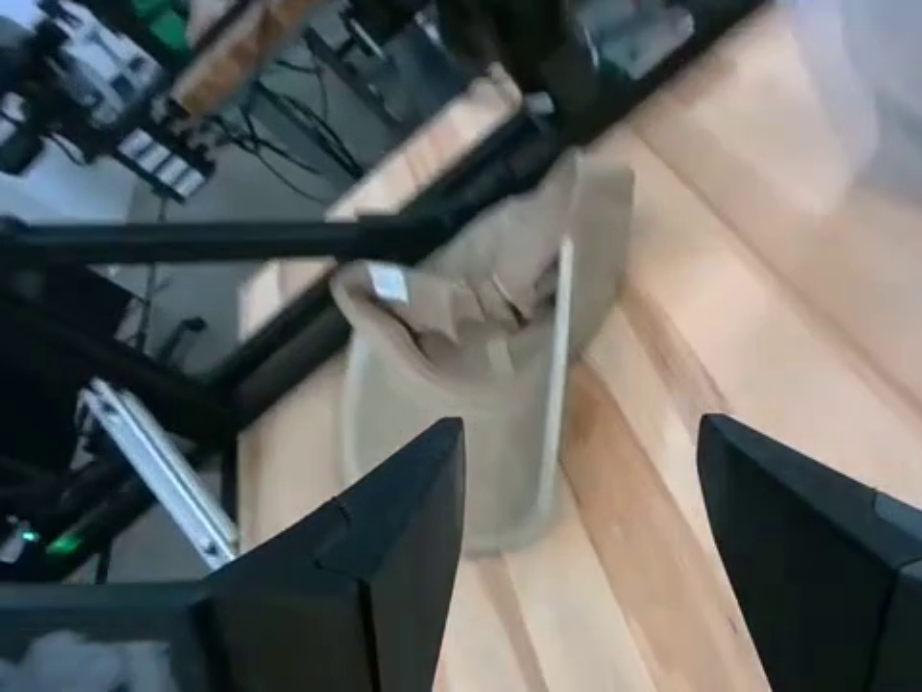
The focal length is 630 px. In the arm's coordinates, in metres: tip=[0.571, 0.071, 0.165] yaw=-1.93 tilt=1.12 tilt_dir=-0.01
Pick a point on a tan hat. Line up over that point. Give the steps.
Tan hat: at (475, 325)
Spot straight below the gripper: (839, 631)
Gap right in the image ~ -0.150 m
Gap up in the image ~ 0.185 m
Image right, in the arm's axes = (cos(yaw), sin(yaw)) = (cos(-1.93), sin(-1.93)) = (-0.352, -0.936)
Image up, in the arm's axes = (-sin(yaw), cos(yaw)) = (0.936, -0.352)
Move = gap right * image right + gap up * image up = -0.150 * (-0.352, -0.936) + 0.185 * (0.936, -0.352) = (0.226, 0.075) m
New position = tip + move = (0.571, 0.071) + (0.226, 0.075) = (0.797, 0.146) m
Length of the move = sqrt(0.226**2 + 0.075**2) = 0.238 m
Lined up to begin with (within 0.02 m)? 0.238 >= 0.02, so no
